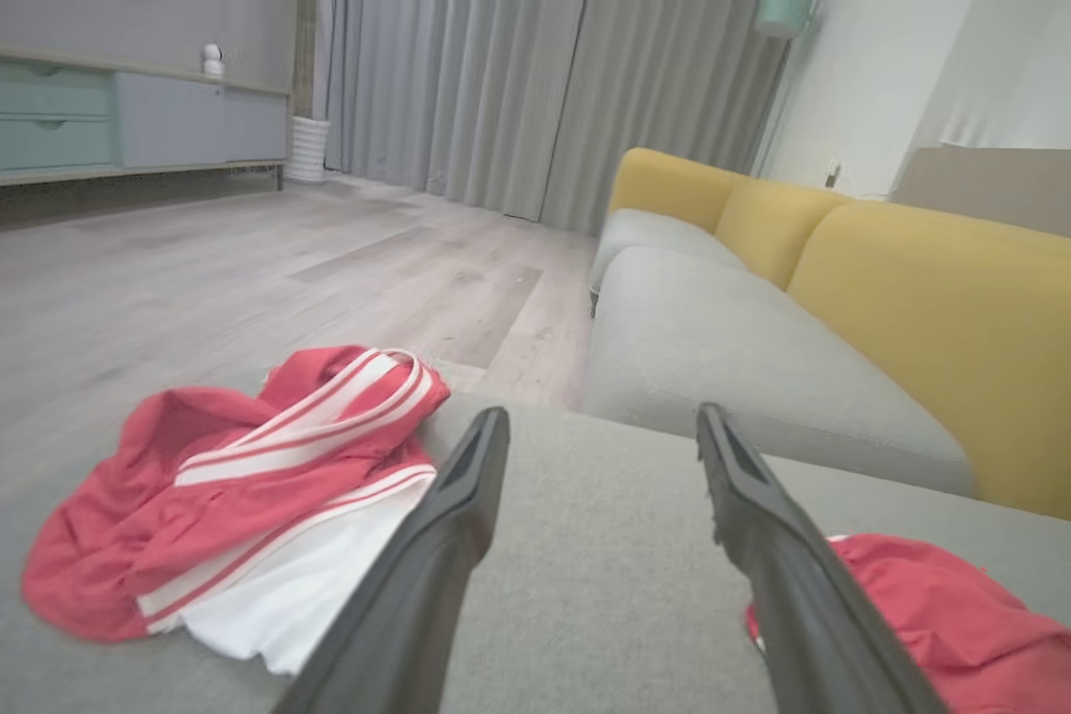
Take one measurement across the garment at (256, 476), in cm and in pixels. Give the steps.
True size ≈ 18.6 cm
Edge pixels: (144, 635), (349, 347)
Apparent size = √((349 − 144)² + (635 − 347)²) = 354 px
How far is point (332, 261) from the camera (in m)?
1.78
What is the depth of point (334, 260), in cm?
178.8
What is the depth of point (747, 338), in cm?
85.9
